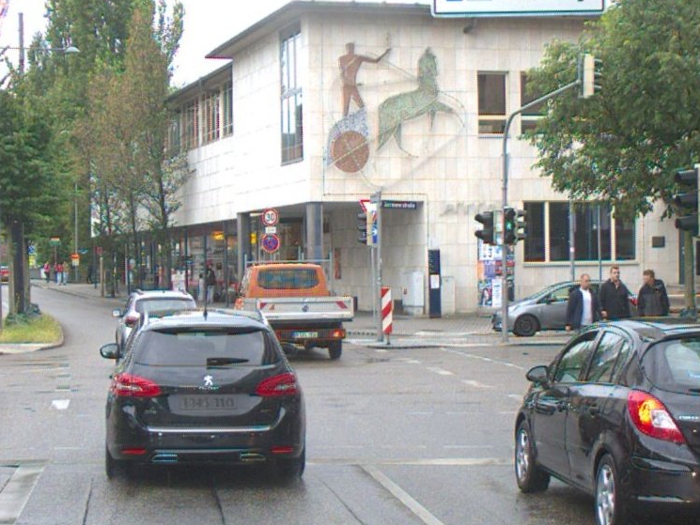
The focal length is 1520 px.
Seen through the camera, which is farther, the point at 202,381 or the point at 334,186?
the point at 334,186

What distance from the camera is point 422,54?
5150cm

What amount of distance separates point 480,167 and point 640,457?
4270 cm

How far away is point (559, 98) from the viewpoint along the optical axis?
1471 inches

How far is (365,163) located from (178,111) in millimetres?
28267

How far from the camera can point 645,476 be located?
9.51 meters

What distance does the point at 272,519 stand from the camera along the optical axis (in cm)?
1101

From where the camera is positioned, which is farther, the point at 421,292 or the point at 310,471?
the point at 421,292

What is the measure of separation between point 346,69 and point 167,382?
38925 millimetres

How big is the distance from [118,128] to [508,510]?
65.3 m

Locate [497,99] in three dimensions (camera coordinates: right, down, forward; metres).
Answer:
(5.48, -5.82, 57.20)

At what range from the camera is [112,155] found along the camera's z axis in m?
75.5

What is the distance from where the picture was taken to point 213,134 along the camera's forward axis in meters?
71.2

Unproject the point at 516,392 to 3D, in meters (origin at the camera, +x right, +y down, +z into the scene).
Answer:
(2.57, 1.92, 23.62)

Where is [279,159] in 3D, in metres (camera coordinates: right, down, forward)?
(-2.54, -3.52, 54.25)

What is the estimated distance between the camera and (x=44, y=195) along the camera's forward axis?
4338 cm

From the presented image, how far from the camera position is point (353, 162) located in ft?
167

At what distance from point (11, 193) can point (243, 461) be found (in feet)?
104

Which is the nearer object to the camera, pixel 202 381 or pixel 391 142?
pixel 202 381

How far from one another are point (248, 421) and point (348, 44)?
39.0m

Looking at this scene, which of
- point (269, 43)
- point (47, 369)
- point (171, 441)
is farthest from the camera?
point (269, 43)

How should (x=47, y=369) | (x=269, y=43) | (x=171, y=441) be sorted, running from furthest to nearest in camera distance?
(x=269, y=43) > (x=47, y=369) > (x=171, y=441)

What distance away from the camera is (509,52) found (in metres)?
52.5
